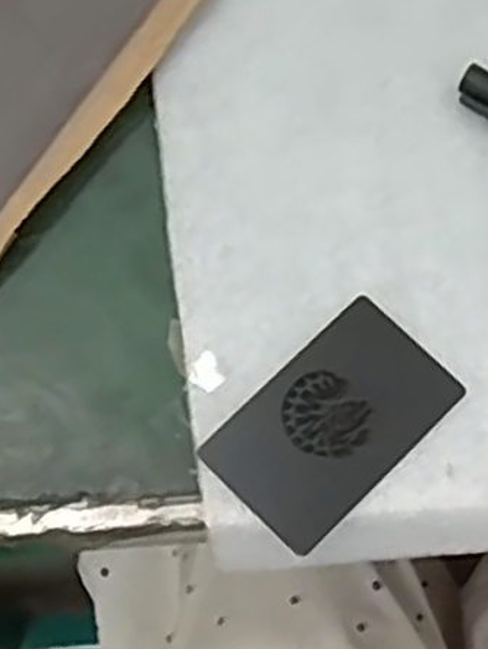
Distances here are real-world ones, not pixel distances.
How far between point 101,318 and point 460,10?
7.56 inches

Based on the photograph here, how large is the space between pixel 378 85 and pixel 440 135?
32mm

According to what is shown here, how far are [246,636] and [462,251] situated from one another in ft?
0.719

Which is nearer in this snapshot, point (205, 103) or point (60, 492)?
point (60, 492)

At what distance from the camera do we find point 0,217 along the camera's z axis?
365 millimetres

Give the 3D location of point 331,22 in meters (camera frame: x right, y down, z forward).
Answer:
(0.036, -0.121, 0.391)

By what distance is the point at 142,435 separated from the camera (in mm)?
337

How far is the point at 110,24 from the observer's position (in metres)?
0.391

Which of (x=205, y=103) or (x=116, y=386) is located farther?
(x=205, y=103)

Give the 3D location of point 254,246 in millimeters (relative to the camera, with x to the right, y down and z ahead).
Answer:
(4, -29, 360)

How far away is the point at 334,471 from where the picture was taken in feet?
1.065

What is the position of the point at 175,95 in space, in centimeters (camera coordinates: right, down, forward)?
(-2.6, -8.9, 38.5)

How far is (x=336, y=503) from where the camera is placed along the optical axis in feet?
1.053

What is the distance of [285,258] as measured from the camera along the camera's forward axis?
0.357 m

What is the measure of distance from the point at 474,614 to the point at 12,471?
321 mm

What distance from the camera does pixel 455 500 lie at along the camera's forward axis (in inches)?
12.53

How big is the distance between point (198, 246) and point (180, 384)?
5.4 centimetres

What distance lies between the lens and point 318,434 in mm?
329

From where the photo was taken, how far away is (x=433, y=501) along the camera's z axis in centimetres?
31.9

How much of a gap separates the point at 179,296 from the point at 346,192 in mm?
76
